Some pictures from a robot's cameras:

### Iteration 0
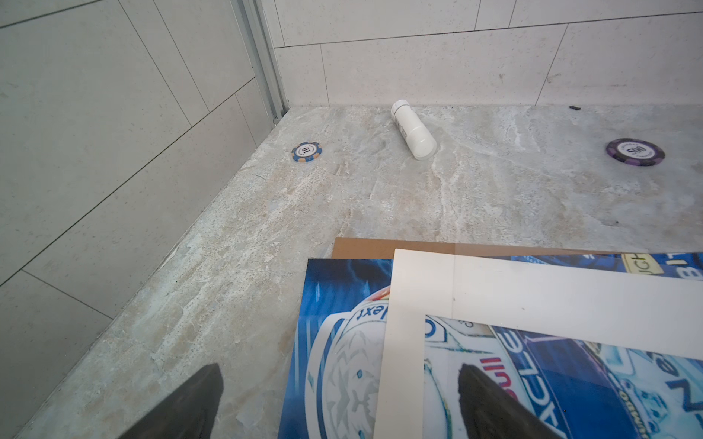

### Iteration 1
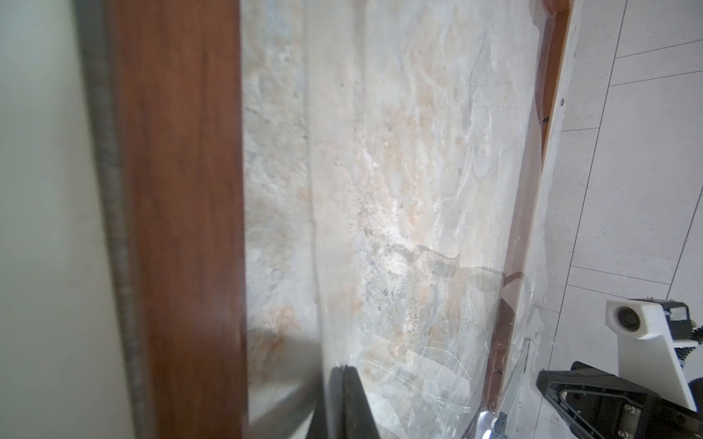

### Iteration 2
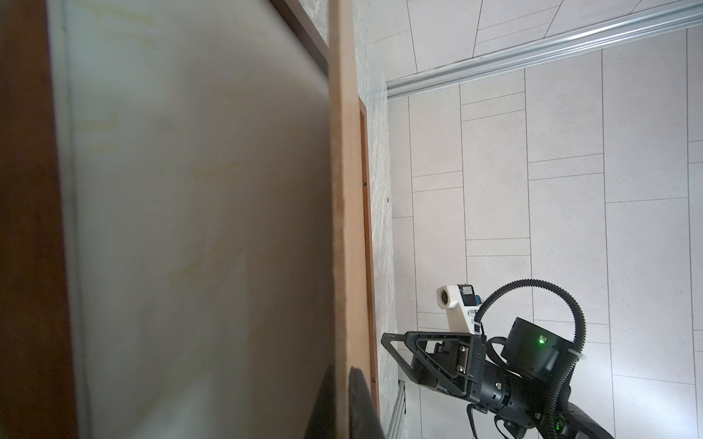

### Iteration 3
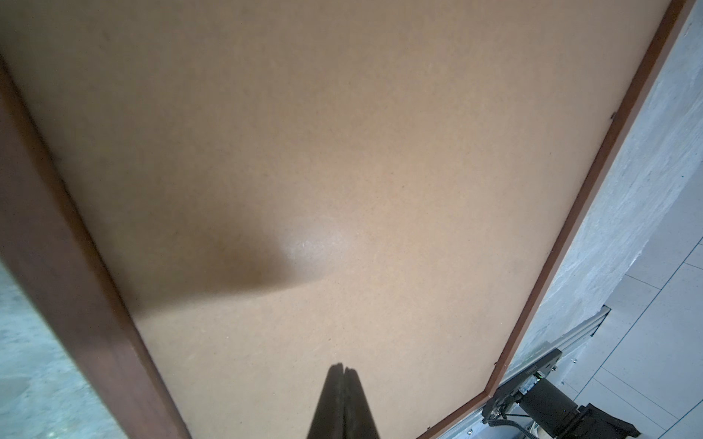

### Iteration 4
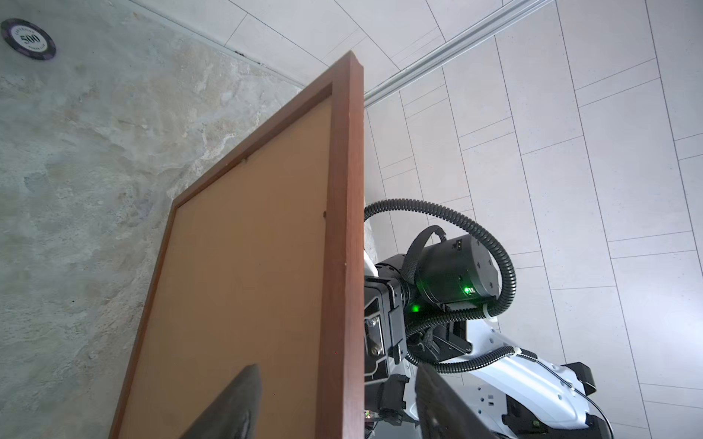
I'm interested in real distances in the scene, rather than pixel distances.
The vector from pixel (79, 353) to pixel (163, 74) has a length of thirty-seven centimetres.
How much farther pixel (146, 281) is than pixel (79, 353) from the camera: six centimetres.
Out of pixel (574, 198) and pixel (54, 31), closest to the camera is pixel (54, 31).
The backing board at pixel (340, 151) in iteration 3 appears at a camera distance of nine centimetres.
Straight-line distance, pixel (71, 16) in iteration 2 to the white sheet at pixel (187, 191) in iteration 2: five centimetres.
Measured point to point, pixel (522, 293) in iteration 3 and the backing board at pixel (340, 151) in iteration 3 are twenty-six centimetres apart.
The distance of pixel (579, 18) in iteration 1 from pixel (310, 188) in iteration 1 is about fifty-eight centimetres.
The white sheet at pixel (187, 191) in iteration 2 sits ten centimetres from the camera.
